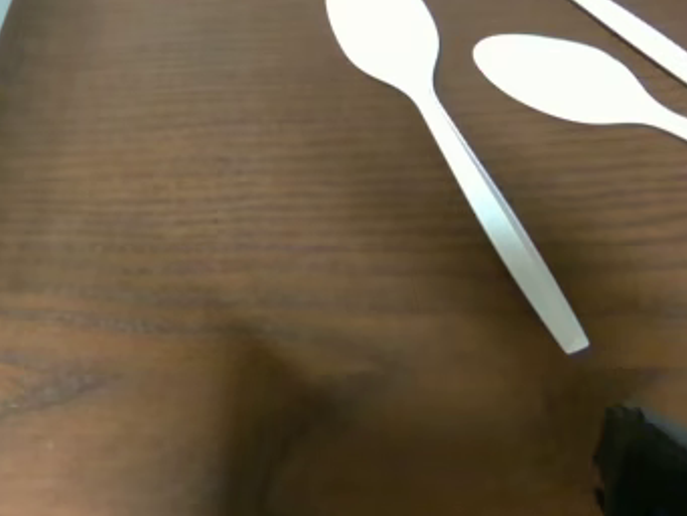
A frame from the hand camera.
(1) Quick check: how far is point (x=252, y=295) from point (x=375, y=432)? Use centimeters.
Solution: around 5.5 centimeters
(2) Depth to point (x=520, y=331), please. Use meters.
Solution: around 0.201 meters
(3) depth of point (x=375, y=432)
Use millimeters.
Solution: around 187 millimeters
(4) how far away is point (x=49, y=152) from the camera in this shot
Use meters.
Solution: around 0.228 meters
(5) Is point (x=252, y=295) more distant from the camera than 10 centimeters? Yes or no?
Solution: yes
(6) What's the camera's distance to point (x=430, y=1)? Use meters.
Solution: around 0.265 meters
